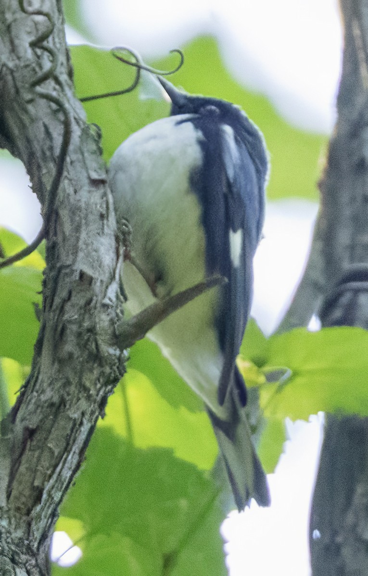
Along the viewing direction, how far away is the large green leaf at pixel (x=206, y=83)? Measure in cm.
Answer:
Approx. 28.2 cm
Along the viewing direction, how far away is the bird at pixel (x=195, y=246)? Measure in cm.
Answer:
Approx. 25.8 cm
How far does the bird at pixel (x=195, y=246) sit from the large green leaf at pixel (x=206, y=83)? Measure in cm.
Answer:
Approx. 5.3 cm
